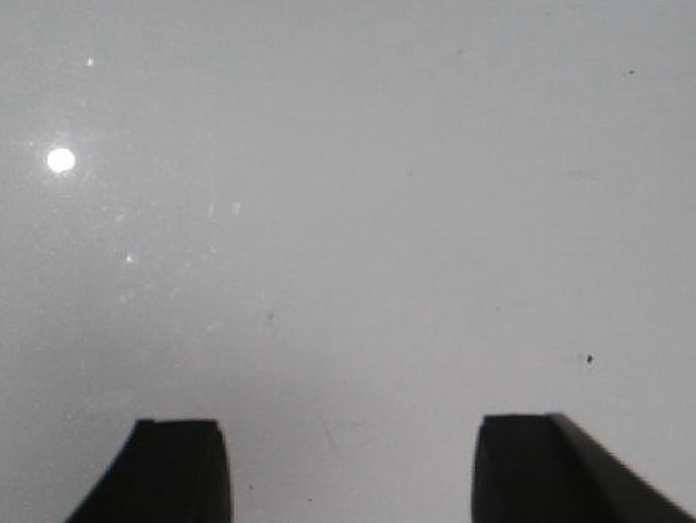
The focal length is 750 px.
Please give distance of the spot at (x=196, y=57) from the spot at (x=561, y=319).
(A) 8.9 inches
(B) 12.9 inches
(A) 8.9 inches
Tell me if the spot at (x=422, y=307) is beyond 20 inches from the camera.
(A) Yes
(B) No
(B) No
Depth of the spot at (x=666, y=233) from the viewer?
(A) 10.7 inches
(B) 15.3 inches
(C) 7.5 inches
(B) 15.3 inches
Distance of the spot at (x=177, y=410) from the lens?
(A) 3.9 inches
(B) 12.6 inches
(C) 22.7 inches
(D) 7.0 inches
(B) 12.6 inches
